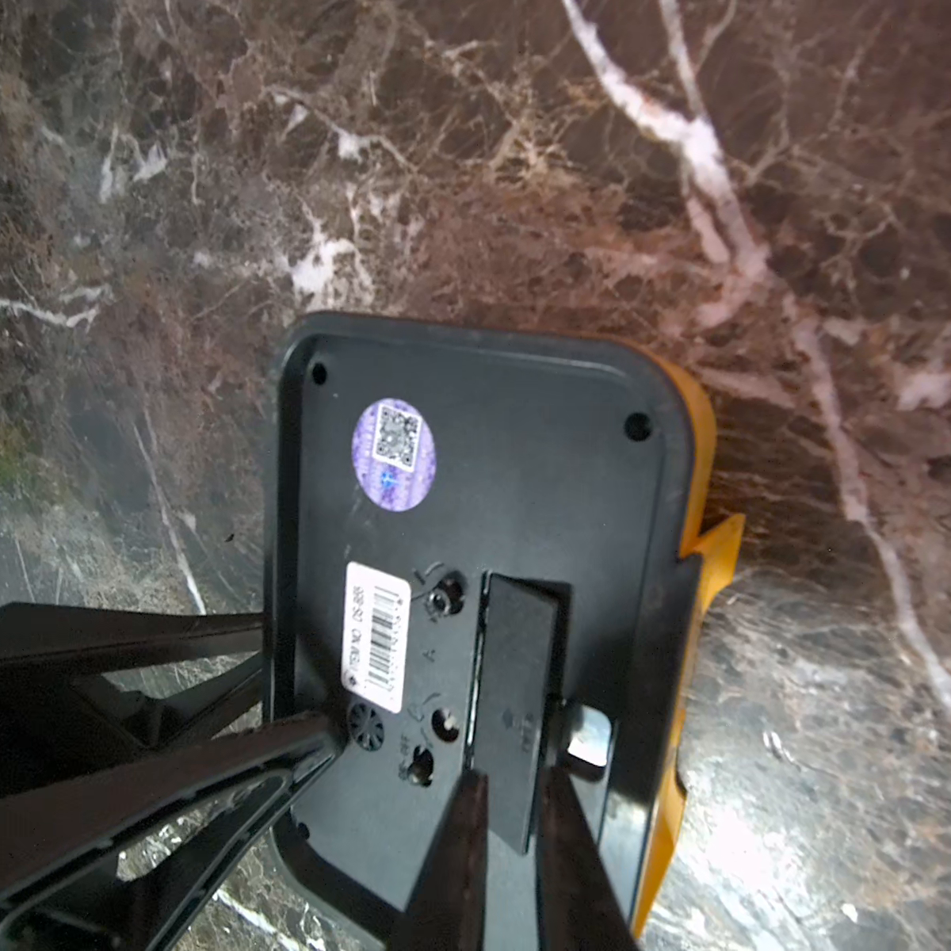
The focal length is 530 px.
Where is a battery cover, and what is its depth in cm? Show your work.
Pixel: (521, 659)
Endpoints: (499, 838), (526, 585)
Size in the image = √((526 - 499)² + (838 - 585)²) = 254 px
True size ≈ 5.3 cm
Distance = focal length × true size / size in the image = 530 × 5.3 / 254 = 11.1 cm
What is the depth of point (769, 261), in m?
0.11
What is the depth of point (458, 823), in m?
0.08
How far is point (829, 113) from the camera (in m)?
0.10
